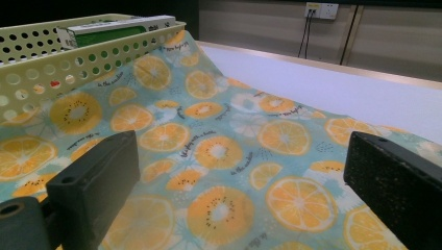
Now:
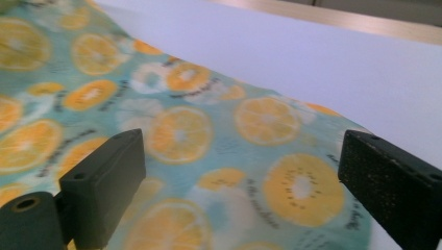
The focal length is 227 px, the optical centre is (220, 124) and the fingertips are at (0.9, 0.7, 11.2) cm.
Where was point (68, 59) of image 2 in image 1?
[182, 86]
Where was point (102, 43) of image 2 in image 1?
[206, 77]
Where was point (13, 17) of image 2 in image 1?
[153, 54]
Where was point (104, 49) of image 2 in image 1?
[207, 82]
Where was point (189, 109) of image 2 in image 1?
[288, 122]
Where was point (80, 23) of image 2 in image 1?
[194, 62]
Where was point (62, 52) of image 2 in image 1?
[178, 81]
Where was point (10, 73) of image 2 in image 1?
[147, 91]
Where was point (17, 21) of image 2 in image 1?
[156, 57]
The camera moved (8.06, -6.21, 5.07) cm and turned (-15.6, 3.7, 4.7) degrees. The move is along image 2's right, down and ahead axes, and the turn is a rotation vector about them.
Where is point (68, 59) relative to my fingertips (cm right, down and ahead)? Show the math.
Same point in image 1: (182, 86)
Lens distortion: small
Without the rotation = (182, 86) rotated by (15.6, -3.7, -4.7) degrees = (157, 21)
Parallax in x = 157 - 68 = 89 px
Pixels from centre = 157 - 220 = -63 px
Depth = (focal length * move right - pixels from centre * move ahead) / parallax = (227 * 8.06 - (-63) * 5.07) / 89 = (1829.62 - (-319.41)) / 89 = 2149.03 / 89 = 24.1 cm
Right of the camera ≈ -16.3 cm
Down from the camera ≈ -7.0 cm
From the fingertips = (right, down, depth) - fingertips = (-16.3, -7.0, 24.1) - (0.9, 0.7, 11.2) = (-17.2, -7.7, 12.9) cm
Between the fingers? no
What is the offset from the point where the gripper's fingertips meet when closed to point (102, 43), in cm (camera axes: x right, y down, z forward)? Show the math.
Same point in image 1: (206, 77)
Lens distortion: small
Without the rotation = (206, 77) rotated by (15.6, -3.7, -4.7) degrees = (182, 8)
Parallax in x = 182 - 102 = 80 px
Pixels from centre = 182 - 220 = -38 px
Depth = (focal length * move right - pixels from centre * move ahead) / parallax = (227 * 8.06 - (-38) * 5.07) / 80 = (1829.62 - (-192.66)) / 80 = 2022.28 / 80 = 25.3 cm
Right of the camera = (x - centre x) * depth / focal length = (102 - 220) * 25.3 / 227 = -13.2 cm
Down from the camera = (y - centre y) * depth / focal length = (43 - 124) * 25.3 / 227 = -9.0 cm
From the fingertips = (right, down, depth) - fingertips = (-13.2, -9.0, 25.3) - (0.9, 0.7, 11.2) = (-14.1, -9.7, 14.1) cm
Between the fingers? no
